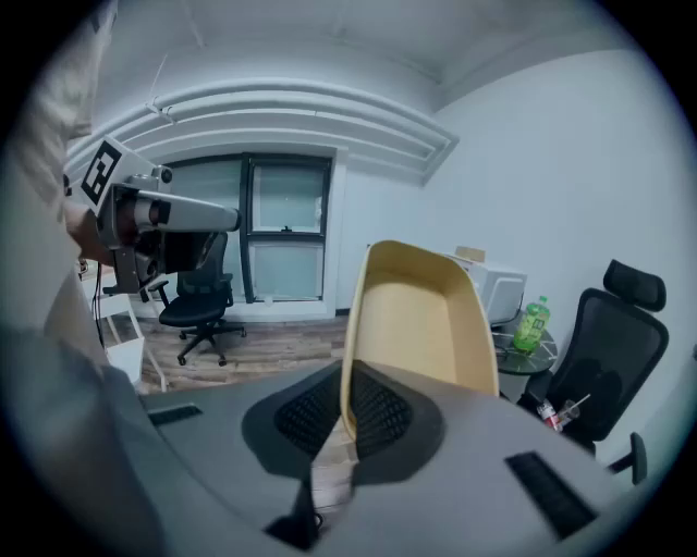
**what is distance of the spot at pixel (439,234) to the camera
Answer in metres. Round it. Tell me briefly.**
1.5m.

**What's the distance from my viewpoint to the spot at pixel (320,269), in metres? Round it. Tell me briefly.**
Looks like 2.0m.

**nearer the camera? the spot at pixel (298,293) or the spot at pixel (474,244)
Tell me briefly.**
The spot at pixel (474,244) is in front.

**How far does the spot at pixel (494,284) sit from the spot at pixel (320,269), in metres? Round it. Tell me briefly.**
That's roughly 1.8m.

